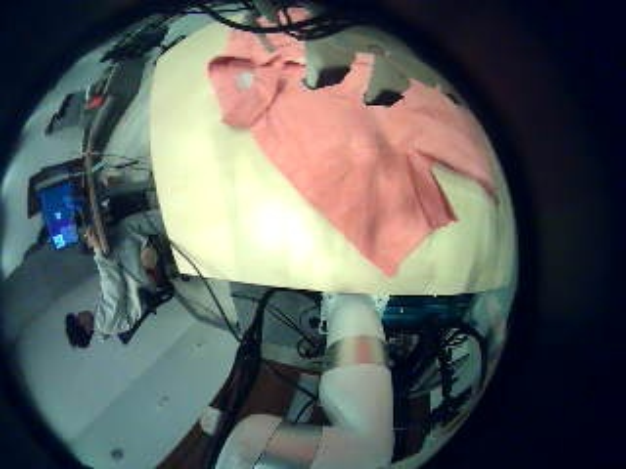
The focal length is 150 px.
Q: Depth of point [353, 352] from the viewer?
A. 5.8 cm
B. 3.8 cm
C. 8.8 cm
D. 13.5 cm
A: D
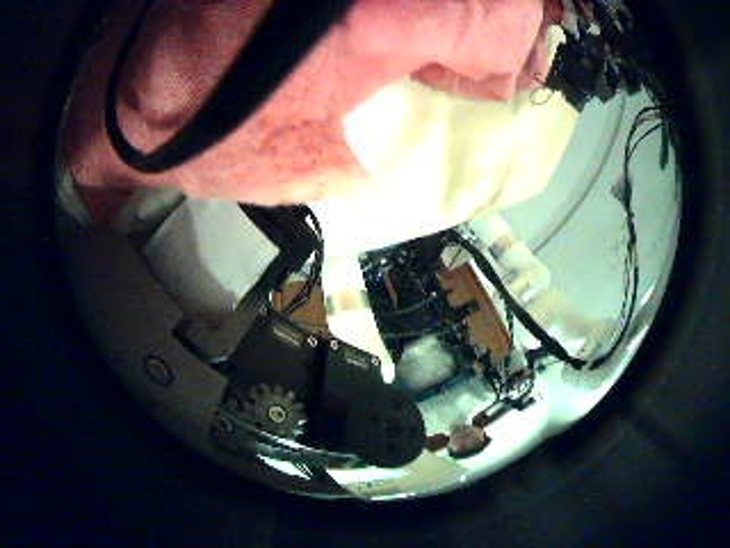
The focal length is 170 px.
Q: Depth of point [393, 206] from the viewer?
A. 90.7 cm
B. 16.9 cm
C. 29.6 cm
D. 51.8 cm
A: C
